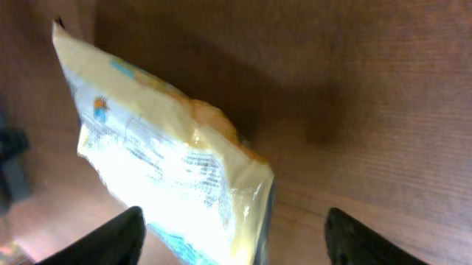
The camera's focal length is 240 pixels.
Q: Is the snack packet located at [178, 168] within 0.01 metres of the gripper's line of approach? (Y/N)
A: N
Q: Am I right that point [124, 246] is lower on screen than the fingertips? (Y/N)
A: Y
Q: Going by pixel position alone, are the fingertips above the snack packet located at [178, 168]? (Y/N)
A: N
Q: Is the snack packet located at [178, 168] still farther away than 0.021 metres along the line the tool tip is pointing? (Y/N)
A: Y
